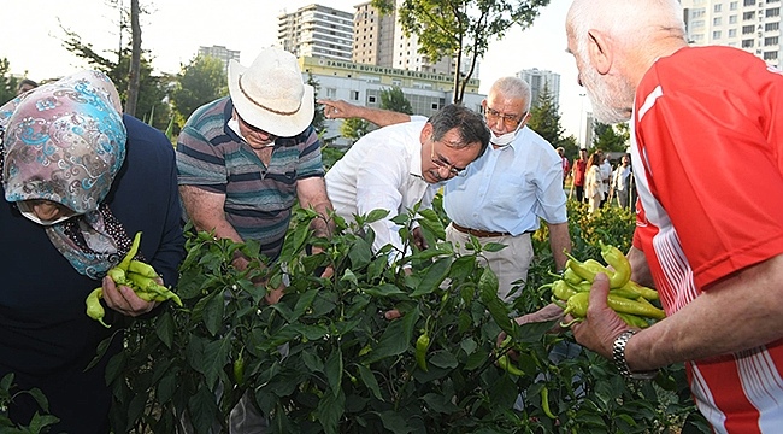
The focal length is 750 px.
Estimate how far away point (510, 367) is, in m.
1.94
